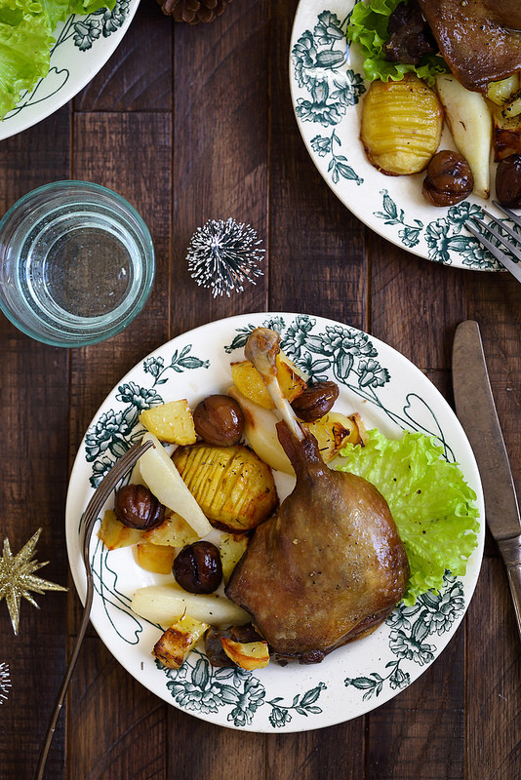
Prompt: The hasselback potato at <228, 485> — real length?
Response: The estimated length of the hasselback potato at <228, 485> is 0.069 meters.

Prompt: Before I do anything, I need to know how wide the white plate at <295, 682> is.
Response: The width of the white plate at <295, 682> is 0.256 meters.

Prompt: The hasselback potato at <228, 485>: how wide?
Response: The breadth of the hasselback potato at <228, 485> is about 0.048 meters.

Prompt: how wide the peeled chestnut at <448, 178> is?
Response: The span of the peeled chestnut at <448, 178> from edge to edge is 0.029 meters.

